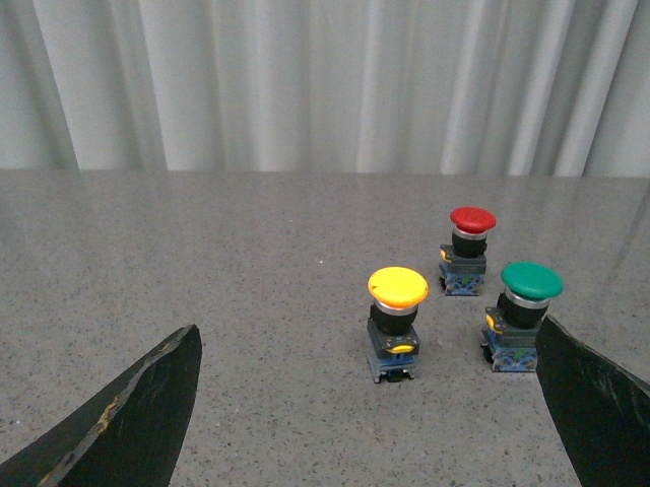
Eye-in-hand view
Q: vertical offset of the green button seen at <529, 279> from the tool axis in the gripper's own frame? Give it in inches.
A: Down 3.3 inches.
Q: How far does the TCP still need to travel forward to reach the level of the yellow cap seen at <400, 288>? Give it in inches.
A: 5.3 inches.
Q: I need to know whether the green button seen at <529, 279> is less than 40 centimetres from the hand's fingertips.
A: Yes.
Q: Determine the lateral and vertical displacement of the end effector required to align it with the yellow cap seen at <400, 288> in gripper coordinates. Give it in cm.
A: Right 4.0 centimetres / down 8.2 centimetres.
